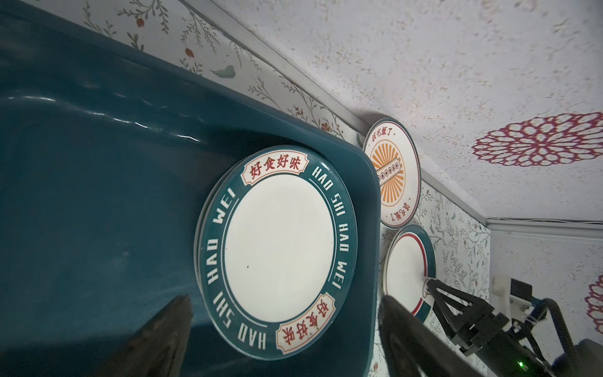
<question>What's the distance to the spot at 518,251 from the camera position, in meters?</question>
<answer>0.661 m</answer>
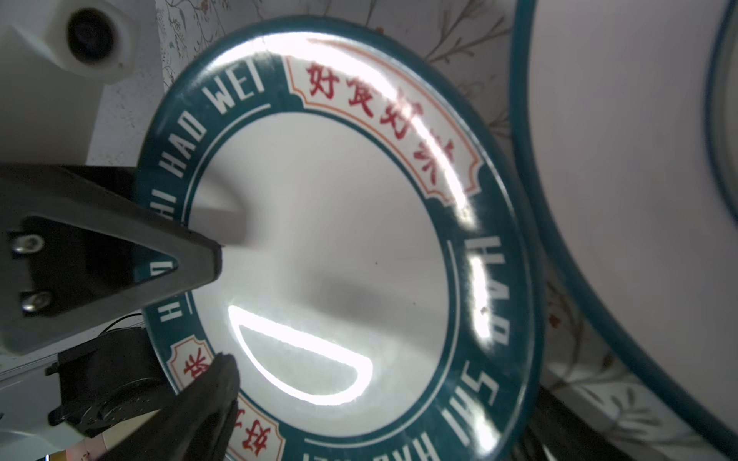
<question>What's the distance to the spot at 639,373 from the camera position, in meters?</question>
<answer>0.072 m</answer>
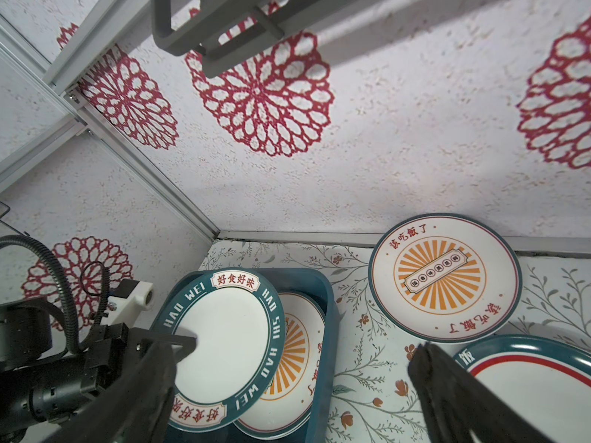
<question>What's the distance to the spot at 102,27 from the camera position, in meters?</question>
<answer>0.307 m</answer>
